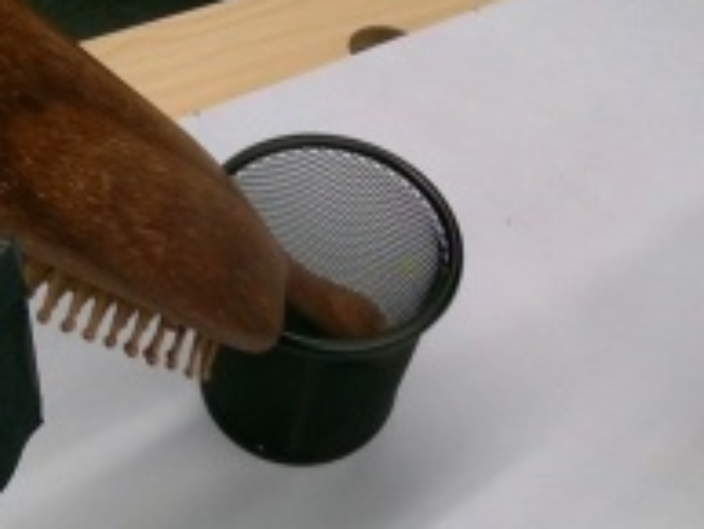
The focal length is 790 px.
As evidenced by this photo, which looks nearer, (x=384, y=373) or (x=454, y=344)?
(x=384, y=373)

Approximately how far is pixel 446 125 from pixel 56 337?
23.4 cm

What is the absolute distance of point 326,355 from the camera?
0.237 metres

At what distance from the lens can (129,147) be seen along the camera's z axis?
17.6 cm

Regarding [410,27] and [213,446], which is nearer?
[213,446]

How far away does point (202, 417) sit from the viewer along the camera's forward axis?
321 millimetres

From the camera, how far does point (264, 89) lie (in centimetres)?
43.7

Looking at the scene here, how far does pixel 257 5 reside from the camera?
51.5 cm

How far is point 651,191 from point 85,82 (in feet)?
1.142

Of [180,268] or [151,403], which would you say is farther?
[151,403]

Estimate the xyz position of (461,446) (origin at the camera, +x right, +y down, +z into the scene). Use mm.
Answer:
(46, 76, 331)

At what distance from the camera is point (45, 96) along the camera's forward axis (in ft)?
0.512

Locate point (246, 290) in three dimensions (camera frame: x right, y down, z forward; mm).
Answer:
(-27, 7, 206)

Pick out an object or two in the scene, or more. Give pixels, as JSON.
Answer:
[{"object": "mesh cup", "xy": [337, 359]}]

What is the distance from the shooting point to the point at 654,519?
0.325 meters

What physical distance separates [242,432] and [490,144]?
22.2 cm

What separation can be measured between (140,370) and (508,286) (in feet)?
0.578

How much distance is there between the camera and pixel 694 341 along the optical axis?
0.383 metres
